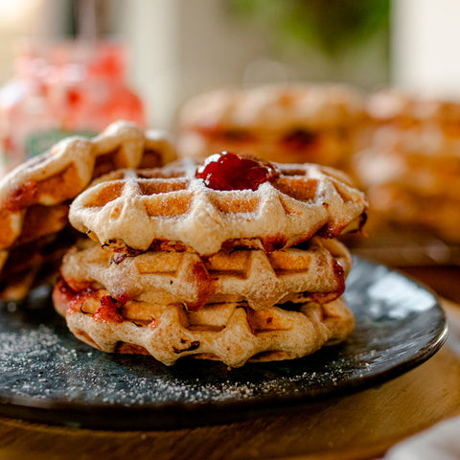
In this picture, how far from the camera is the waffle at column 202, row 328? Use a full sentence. Looking through the camera, the waffle at column 202, row 328 is about 14.1 inches away.
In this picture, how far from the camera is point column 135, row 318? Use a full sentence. Looking through the camera, point column 135, row 318 is about 14.2 inches away.
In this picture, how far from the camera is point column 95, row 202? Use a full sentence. Looking through the camera, point column 95, row 202 is about 14.3 inches away.
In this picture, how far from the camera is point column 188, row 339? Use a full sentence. Looking through the camera, point column 188, row 339 is about 13.7 inches away.
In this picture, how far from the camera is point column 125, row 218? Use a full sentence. Looking through the camera, point column 125, row 218 is about 13.3 inches away.
